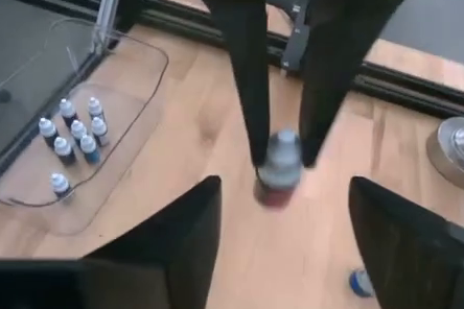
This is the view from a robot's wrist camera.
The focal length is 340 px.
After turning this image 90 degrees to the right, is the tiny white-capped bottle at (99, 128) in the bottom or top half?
Top.
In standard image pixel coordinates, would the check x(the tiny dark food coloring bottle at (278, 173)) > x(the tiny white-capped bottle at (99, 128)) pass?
Yes.
